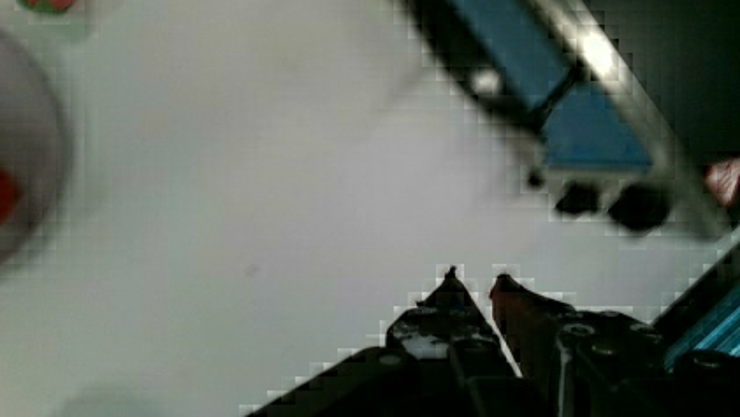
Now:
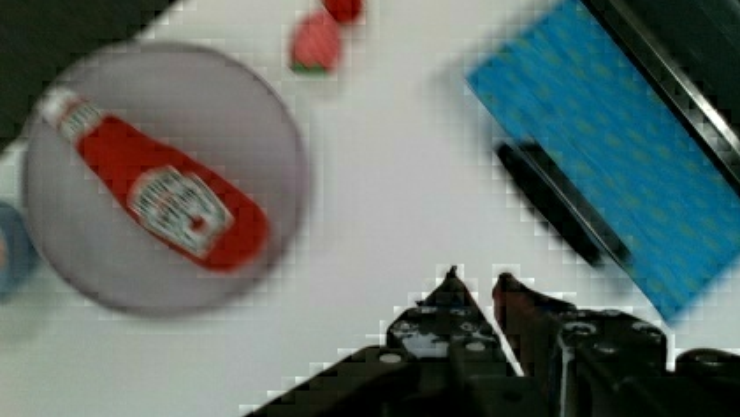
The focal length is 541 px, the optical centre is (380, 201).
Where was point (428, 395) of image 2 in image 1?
on the gripper
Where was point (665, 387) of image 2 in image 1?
on the gripper
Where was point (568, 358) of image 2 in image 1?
on the gripper
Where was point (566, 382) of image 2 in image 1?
on the gripper
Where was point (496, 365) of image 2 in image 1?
on the gripper
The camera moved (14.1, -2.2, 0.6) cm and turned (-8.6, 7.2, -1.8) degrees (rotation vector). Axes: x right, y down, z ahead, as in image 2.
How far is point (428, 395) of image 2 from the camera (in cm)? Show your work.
In image 1: it moves with the camera, so can't triangulate
Depth by eye: about 10.6 cm
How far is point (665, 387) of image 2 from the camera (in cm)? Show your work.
In image 1: it moves with the camera, so can't triangulate
Depth by eye: about 8.6 cm
